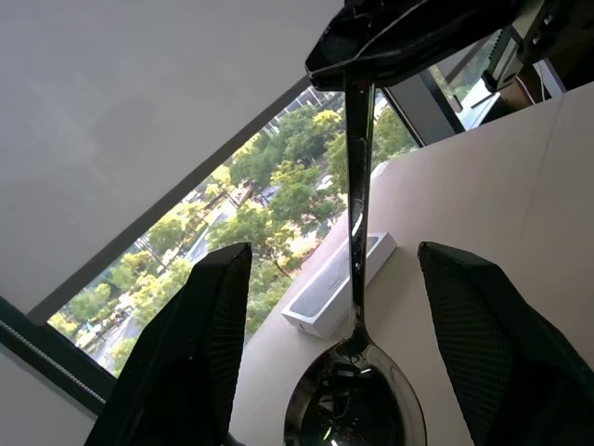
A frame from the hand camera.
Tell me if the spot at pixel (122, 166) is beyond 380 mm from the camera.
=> Yes
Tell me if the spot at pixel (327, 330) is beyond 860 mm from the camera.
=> No
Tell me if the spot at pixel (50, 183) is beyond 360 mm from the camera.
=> Yes
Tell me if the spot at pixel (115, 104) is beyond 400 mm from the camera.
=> Yes
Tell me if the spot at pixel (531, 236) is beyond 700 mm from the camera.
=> No
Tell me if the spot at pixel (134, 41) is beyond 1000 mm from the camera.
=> No
